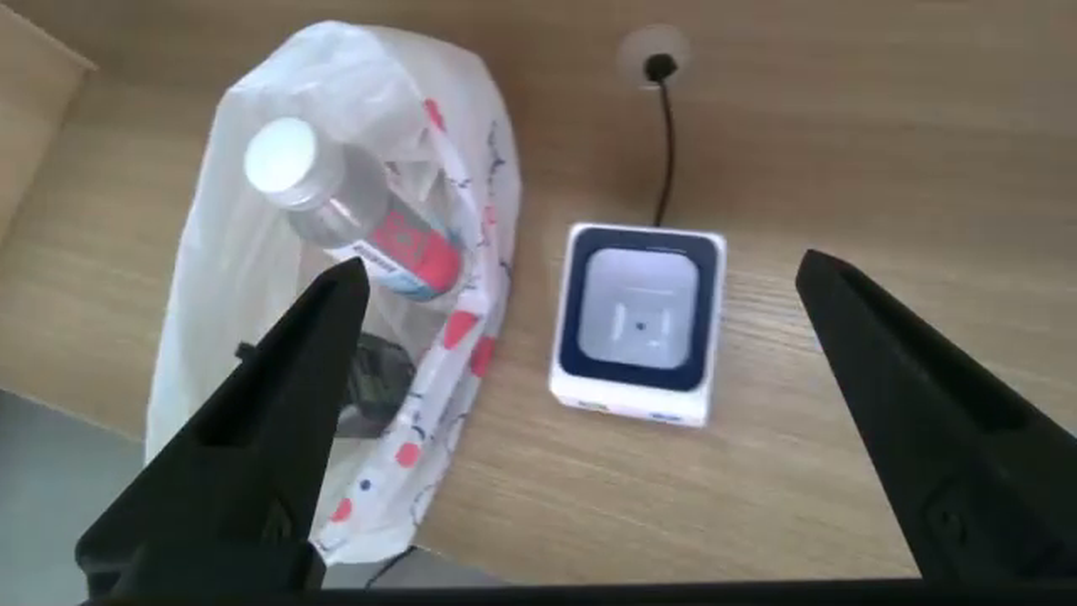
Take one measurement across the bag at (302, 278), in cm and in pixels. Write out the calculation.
Physical size ≈ 20.7 cm
Opposite edges: (180, 245), (497, 333)
Apparent size = √((497 − 180)² + (333 − 245)²) = 329 px
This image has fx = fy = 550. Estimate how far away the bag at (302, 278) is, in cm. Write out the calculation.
Depth = focal length × physical size ÷ apparent size = 550 × 20.7 ÷ 329 = 34.6 cm
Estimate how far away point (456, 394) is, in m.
0.349
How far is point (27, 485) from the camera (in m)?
1.232
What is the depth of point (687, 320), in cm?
30.6
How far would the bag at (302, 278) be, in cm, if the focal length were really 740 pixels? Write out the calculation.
Depth = focal length × physical size ÷ apparent size = 740 × 20.7 ÷ 329 = 46.6 cm
